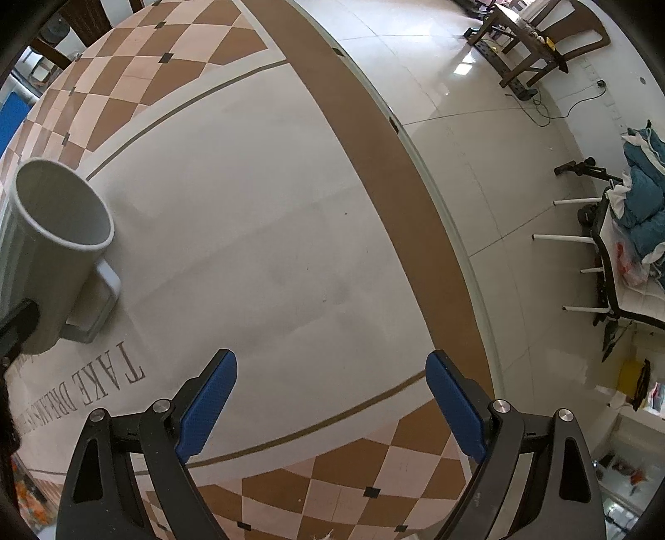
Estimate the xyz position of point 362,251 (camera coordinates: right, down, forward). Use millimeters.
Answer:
(17, -17, 136)

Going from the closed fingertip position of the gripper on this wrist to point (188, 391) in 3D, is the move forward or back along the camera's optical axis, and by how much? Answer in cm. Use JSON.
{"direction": "back", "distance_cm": 5.4}

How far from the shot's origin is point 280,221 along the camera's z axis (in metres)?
0.131

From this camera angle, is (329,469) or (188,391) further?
(329,469)

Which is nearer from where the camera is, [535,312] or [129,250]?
[129,250]

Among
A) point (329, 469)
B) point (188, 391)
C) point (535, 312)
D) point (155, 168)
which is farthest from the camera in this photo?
point (535, 312)

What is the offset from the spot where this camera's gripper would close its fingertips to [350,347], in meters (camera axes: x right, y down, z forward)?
(0.010, -0.001, 0.008)

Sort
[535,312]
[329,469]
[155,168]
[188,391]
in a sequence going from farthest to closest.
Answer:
[535,312] > [329,469] > [155,168] > [188,391]

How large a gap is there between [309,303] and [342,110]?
117 millimetres

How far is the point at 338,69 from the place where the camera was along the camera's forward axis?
0.128 metres

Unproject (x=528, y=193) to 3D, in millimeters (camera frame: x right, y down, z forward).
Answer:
(998, -452, 951)

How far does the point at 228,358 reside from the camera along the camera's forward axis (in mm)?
101

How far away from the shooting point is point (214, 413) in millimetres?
80

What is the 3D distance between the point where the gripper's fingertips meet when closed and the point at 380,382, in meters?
0.037

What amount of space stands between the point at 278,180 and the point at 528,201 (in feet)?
4.443

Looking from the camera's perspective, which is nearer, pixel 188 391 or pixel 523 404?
pixel 188 391

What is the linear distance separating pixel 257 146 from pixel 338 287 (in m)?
0.092

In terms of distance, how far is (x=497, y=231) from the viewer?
93.3cm

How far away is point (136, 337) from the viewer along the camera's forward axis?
0.407 ft

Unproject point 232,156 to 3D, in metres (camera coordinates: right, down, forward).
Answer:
(-0.056, -0.072, 0.126)

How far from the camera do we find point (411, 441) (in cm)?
14.6

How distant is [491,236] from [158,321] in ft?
3.771

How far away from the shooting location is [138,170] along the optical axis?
119 millimetres

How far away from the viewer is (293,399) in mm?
136

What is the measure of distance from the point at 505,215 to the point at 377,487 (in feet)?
3.885

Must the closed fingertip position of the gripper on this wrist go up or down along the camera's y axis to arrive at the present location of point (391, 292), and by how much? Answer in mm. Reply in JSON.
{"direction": "up", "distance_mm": 31}

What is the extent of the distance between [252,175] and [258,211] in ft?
0.069
